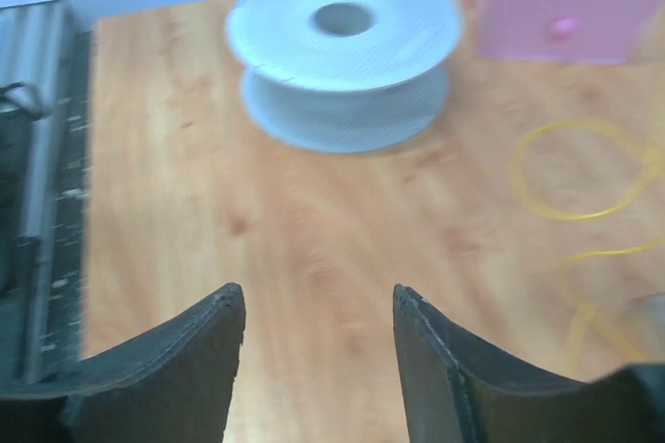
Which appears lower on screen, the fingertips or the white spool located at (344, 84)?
The fingertips.

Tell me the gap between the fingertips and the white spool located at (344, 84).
0.224 metres.

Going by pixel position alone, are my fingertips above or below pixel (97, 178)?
Below.

